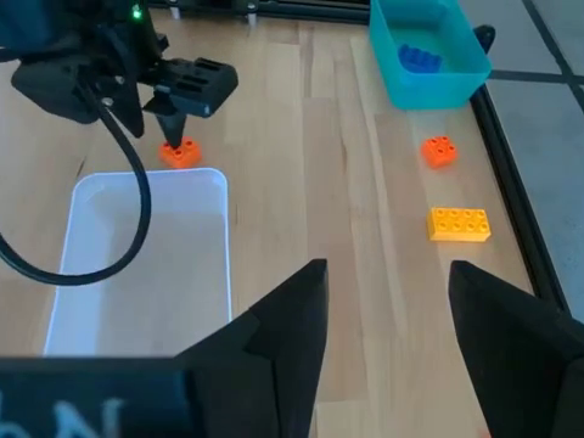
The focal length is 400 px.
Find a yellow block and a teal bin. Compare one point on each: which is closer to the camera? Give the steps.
Yellow block: pixel (454, 224), depth ≈ 43.8 cm
Teal bin: pixel (425, 24), depth ≈ 62.5 cm
Comparison: 43.8 < 62.5
Answer: yellow block
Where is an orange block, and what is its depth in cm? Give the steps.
Pixel: (438, 150)
Edge pixels: (432, 137), (445, 164)
Apparent size = √((445 − 432)² + (164 − 137)²) = 30 px
Real size ≈ 3.9 cm
Depth = focal length × real size ÷ apparent size = 400 × 3.9 ÷ 30 = 52.0 cm
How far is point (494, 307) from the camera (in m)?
0.080
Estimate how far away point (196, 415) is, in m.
0.040
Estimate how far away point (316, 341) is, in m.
0.098
